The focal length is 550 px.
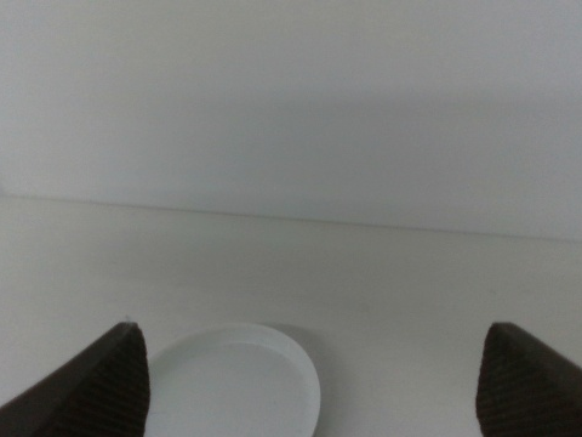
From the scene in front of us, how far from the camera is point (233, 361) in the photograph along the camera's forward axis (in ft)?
1.751

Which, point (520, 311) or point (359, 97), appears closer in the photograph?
point (520, 311)

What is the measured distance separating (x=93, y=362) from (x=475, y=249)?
1.896 ft

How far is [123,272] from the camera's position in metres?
0.657

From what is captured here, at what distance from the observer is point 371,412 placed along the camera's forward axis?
1.562 ft

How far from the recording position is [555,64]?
51.7 centimetres

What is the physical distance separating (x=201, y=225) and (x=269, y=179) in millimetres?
107

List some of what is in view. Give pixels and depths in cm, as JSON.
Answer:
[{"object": "white bowl", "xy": [235, 379], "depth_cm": 51.7}]

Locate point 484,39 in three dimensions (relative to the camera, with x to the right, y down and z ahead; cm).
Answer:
(18.3, -16.9, 52.4)

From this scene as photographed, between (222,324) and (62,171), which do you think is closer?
(222,324)

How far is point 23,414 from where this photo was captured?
0.079 metres

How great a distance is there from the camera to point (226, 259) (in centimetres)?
65.5

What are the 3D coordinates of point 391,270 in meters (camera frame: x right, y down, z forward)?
(0.111, 0.057, 0.609)

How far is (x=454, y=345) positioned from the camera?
523 mm

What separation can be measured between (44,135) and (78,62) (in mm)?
147

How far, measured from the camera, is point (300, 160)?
0.675 m

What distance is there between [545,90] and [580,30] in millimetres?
61
